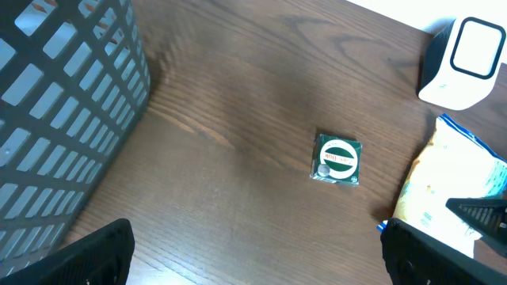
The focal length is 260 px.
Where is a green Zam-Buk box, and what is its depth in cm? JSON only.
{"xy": [337, 151], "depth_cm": 36.6}
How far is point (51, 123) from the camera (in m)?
0.186
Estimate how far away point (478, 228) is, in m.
0.310
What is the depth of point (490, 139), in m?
0.433
